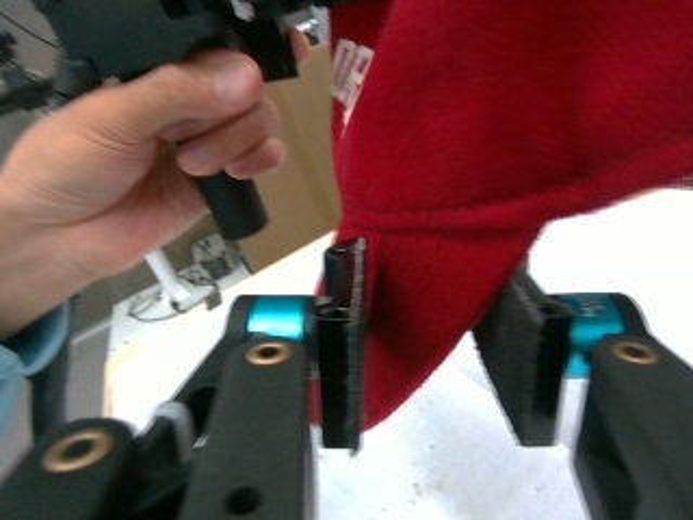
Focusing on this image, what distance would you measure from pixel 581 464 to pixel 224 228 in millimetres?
171

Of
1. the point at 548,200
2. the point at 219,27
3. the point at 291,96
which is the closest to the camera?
the point at 548,200

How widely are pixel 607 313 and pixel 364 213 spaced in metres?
0.063

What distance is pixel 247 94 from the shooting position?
0.151 metres

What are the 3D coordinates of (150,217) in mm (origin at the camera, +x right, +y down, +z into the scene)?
(-80, -17, 198)

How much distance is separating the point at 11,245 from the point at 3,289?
0.070 ft

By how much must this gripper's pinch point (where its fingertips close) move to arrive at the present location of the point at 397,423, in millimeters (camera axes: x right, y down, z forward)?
(19, 99, 194)

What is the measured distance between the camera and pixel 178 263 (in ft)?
7.777

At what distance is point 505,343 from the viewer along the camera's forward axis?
87 millimetres

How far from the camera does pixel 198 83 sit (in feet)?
0.487

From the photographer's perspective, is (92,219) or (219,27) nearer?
(219,27)

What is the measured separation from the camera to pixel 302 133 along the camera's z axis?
194.5 centimetres

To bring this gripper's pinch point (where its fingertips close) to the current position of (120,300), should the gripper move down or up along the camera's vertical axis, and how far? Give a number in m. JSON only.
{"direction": "down", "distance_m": 0.196}

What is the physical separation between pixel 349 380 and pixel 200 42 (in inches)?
4.57

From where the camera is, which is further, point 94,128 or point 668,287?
point 668,287

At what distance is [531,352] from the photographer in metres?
0.077

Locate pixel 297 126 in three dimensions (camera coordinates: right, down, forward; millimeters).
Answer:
(-195, -544, 1935)

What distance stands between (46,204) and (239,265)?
204.8cm

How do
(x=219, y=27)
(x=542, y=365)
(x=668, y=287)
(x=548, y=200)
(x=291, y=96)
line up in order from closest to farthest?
1. (x=542, y=365)
2. (x=548, y=200)
3. (x=219, y=27)
4. (x=668, y=287)
5. (x=291, y=96)

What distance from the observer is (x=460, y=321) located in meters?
0.097

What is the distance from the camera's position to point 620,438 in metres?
0.059

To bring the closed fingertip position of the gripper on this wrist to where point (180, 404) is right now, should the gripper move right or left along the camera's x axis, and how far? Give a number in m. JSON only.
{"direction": "left", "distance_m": 0.039}

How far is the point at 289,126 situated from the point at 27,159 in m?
1.836

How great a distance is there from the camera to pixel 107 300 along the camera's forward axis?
7.986 ft

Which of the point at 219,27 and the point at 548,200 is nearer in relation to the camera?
the point at 548,200

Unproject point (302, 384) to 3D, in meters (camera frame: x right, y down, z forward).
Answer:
(-0.006, 0.017, 0.063)

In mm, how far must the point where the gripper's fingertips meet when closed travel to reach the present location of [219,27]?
92
